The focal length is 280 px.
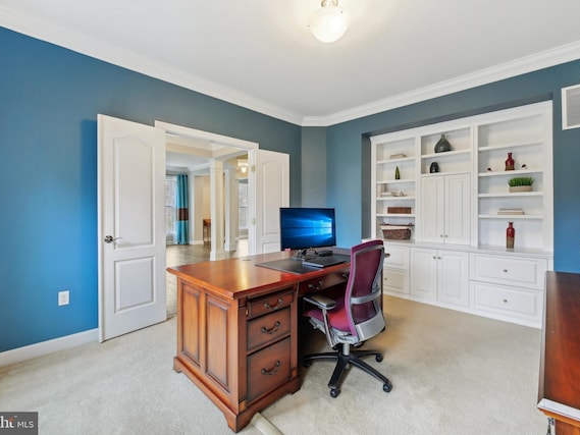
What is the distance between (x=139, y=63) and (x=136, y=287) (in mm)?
2251

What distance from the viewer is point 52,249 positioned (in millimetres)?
2426

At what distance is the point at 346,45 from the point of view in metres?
2.59

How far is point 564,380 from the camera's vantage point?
665 millimetres

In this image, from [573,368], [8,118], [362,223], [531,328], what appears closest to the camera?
[573,368]

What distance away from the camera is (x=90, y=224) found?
8.57ft

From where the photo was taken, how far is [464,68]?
3002 mm

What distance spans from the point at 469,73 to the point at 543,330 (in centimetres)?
313

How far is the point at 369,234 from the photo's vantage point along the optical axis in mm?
4463

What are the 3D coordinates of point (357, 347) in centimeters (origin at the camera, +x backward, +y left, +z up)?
(-242, -59, -114)

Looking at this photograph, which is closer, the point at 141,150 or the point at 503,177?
the point at 141,150

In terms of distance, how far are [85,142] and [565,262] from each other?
4.71 meters

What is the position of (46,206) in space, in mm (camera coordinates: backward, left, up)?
(-2393, 2064, 95)

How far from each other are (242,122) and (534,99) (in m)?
3.35

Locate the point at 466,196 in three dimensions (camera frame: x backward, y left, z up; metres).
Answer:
(-3.47, -2.22, 0.27)

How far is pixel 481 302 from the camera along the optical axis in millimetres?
3160

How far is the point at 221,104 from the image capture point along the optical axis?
3561mm

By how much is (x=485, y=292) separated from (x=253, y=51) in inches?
142

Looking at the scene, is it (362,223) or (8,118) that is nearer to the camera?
(8,118)

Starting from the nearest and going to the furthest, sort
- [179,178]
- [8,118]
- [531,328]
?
[8,118]
[531,328]
[179,178]

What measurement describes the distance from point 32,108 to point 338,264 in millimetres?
2810

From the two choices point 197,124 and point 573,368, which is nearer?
point 573,368

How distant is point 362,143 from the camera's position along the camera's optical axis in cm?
425
